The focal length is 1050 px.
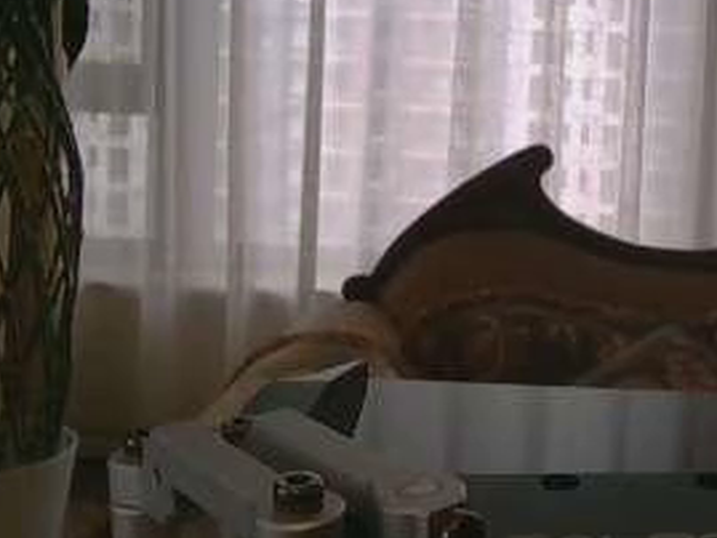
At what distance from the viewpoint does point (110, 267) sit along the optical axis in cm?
270.3

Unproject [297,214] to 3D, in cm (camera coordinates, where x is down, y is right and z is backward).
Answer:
(-13.3, -13.8, -257.1)

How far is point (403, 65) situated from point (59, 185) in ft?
2.84

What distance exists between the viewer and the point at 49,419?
6.621 ft

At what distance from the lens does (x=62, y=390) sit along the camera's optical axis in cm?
203.8

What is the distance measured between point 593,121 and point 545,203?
1.963 ft

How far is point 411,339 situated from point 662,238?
3.211ft

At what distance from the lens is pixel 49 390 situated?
79.77 inches

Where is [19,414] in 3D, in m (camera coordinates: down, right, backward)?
(0.256, -0.602, -2.104)

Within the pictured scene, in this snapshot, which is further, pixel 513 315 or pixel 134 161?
pixel 134 161

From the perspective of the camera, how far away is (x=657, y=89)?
2.40 metres

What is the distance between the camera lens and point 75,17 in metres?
2.03

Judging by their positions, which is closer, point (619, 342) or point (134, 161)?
point (619, 342)

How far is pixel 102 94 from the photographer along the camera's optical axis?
8.655 feet

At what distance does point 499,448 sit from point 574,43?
1971 mm

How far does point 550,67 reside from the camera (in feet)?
7.96

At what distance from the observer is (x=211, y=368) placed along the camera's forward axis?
8.771ft

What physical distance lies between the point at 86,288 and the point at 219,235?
13.55 inches

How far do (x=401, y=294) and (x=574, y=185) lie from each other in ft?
2.40

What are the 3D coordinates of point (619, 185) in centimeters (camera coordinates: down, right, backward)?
(-19.6, 61.9, -244.7)
